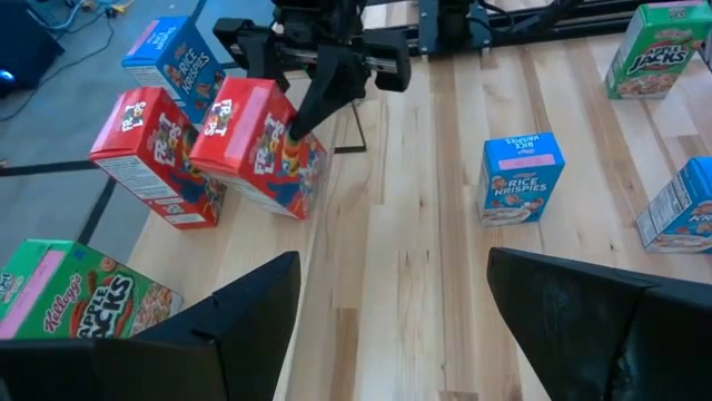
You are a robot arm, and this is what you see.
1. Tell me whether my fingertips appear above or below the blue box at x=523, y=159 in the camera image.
Below.
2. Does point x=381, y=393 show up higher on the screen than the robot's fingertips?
No.
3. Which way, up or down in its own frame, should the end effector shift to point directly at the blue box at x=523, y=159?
Down.
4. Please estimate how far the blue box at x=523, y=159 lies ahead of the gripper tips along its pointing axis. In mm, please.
265 mm.
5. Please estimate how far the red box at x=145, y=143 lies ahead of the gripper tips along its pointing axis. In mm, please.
179 mm.
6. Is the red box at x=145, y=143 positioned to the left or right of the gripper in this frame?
Left.
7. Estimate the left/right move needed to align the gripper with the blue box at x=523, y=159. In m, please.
Right by 0.157 m.
